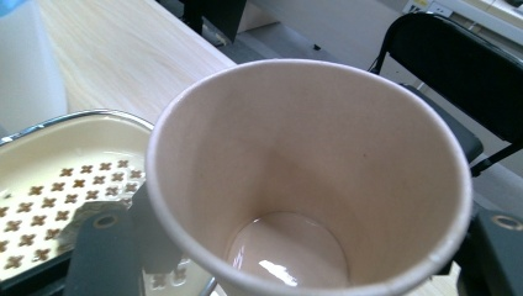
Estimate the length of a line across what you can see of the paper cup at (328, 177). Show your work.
Actual span ≈ 7.7 cm
Endpoints: (147, 177), (470, 177)
Apparent span = 470 - 147 = 323 px
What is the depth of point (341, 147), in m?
0.118
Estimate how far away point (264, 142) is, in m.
0.129
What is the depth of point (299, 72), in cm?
9.9
